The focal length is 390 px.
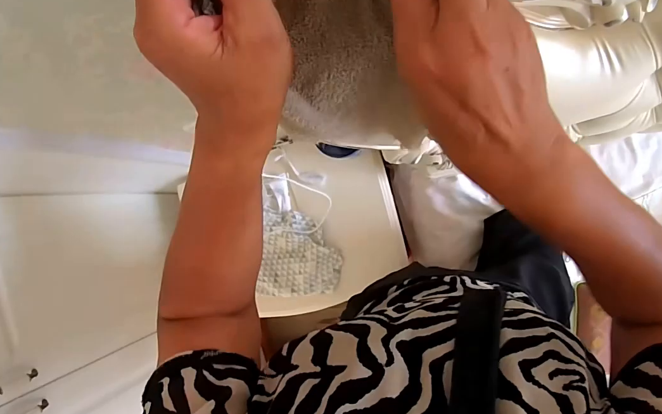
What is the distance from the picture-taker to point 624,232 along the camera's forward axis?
0.20m

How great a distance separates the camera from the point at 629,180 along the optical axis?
0.76 m

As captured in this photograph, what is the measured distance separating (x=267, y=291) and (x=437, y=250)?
41.5 centimetres

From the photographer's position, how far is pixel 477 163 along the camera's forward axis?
0.19 meters

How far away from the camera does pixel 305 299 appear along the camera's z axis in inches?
34.91

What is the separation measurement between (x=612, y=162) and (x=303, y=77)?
0.85 meters

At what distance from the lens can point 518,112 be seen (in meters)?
0.17

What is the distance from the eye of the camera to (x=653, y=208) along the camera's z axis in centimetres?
74.2

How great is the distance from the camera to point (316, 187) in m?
0.90

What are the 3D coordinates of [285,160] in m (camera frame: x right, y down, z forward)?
(-0.108, -0.110, 0.926)

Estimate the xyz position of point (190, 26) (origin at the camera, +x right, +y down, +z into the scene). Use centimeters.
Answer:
(-5.9, -7.7, 14.5)

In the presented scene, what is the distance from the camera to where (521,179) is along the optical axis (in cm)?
18.8

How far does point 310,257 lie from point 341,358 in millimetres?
636

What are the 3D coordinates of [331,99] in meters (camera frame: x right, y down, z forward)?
(0.001, -0.092, 0.325)

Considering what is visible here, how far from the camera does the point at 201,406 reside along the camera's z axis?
0.23 m
